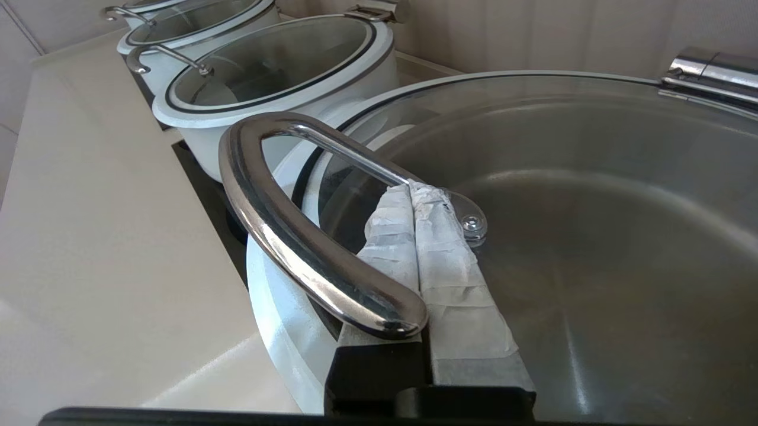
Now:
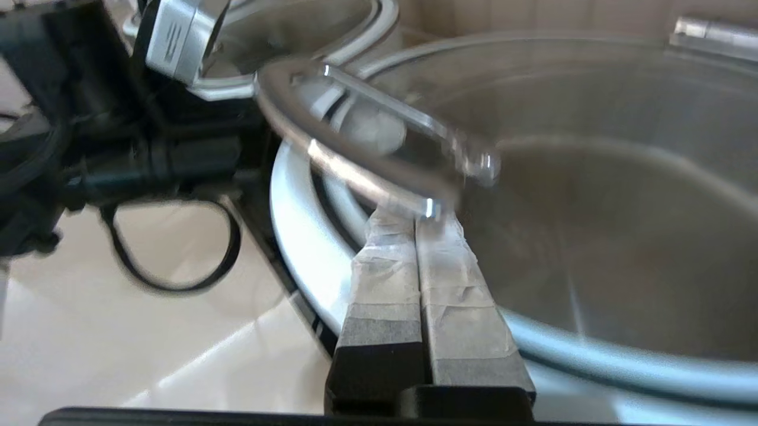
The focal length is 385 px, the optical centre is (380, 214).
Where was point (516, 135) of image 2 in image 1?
[510, 172]
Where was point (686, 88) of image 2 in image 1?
[684, 129]
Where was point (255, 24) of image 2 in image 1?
[249, 47]
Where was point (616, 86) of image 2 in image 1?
[612, 124]
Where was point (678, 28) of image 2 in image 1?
[675, 67]
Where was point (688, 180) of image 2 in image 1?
[687, 225]
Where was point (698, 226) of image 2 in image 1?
[699, 274]
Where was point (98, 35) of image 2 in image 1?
moved
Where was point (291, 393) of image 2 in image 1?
out of view
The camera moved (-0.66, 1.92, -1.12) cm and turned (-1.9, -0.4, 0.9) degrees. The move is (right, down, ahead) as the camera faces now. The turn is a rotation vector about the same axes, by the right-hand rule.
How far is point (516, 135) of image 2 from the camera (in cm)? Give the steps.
Match in image 1: (510, 172)
Lens distortion: small
Corrected for the turn = (510, 172) rotated by (1.9, 0.4, -0.9) degrees = (513, 157)
Shift in y = 157 - 135 = 22 px
Pixels from centre = 157 - 214 = -57 px
Depth = (focal length * move down - pixels from centre * move ahead) / shift = (385 * 1.92 - (-57) * (-1.12)) / 22 = (739.2 - 63.84) / 22 = 675.36 / 22 = 30.7 cm
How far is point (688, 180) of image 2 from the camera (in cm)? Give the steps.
Match in image 1: (687, 225)
Lens distortion: small
Corrected for the turn = (687, 225) rotated by (1.9, 0.4, -0.9) degrees = (691, 207)
Shift in y = 207 - 180 = 27 px
Pixels from centre = 207 - 214 = -7 px
Depth = (focal length * move down - pixels from centre * move ahead) / shift = (385 * 1.92 - (-7) * (-1.12)) / 27 = (739.2 - 7.84) / 27 = 731.36 / 27 = 27.1 cm
